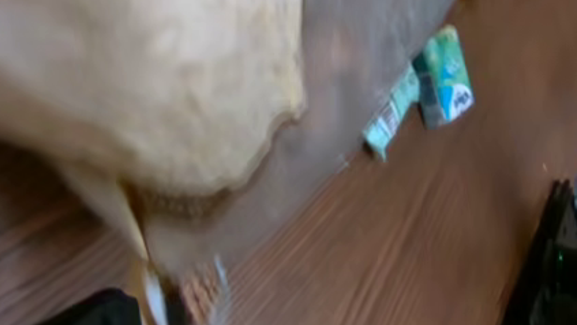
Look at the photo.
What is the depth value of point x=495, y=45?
0.485 metres
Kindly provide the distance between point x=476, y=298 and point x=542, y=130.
0.280 metres
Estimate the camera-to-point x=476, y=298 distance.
0.414 metres
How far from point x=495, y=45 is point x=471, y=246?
0.235 metres
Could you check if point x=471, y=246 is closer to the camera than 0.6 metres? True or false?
True
